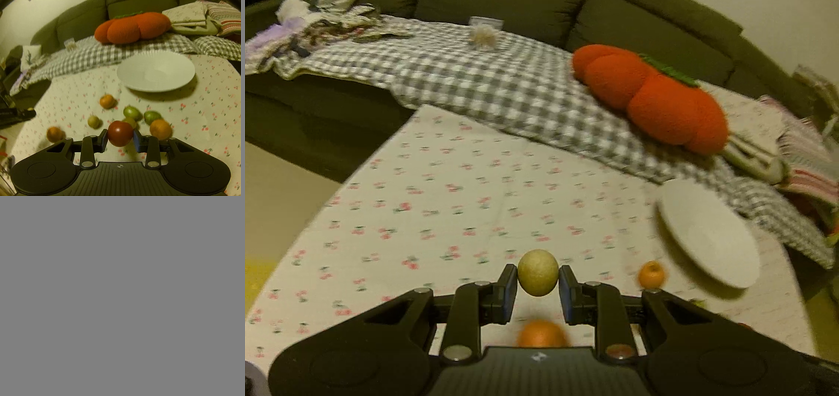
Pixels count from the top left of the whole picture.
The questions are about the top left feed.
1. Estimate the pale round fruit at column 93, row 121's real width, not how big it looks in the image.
Approx. 27 millimeters
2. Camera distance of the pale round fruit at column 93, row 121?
Approx. 229 millimeters
